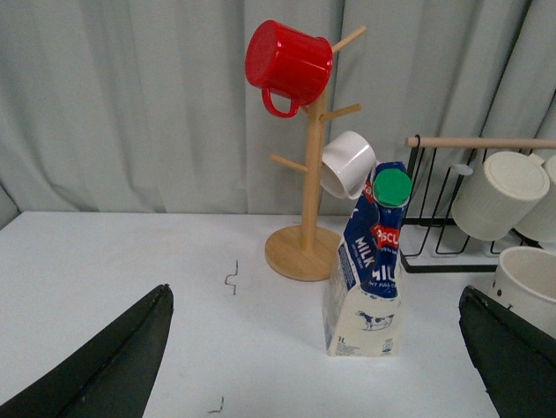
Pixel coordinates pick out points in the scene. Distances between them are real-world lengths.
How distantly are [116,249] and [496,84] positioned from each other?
2.005 ft

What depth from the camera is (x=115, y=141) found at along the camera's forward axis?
20.63 inches

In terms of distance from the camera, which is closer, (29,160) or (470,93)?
(470,93)

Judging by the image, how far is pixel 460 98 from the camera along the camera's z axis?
1.620 ft

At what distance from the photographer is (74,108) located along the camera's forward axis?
490 millimetres

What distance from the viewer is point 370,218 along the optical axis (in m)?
0.360

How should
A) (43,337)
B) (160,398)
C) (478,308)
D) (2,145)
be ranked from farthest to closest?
(2,145) → (43,337) → (160,398) → (478,308)

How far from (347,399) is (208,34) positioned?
1.479ft

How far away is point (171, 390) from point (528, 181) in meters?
0.457

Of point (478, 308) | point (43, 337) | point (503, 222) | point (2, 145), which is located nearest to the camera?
point (478, 308)

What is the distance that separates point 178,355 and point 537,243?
54.4 cm

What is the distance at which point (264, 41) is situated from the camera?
13.84 inches

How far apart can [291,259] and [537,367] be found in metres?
0.430

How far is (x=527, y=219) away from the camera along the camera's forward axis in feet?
1.483

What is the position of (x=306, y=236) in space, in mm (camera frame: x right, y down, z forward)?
(40, 40, 504)

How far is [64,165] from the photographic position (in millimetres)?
560

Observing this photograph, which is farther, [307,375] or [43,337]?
[43,337]

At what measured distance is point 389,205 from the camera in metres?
0.285

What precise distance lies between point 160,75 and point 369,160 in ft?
0.988

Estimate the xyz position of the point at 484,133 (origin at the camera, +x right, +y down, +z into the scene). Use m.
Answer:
(0.316, -0.116, 0.537)

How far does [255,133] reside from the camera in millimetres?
518

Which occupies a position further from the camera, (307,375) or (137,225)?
(137,225)

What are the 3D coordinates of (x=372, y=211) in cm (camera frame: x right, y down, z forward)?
(9.6, 0.2, 35.9)
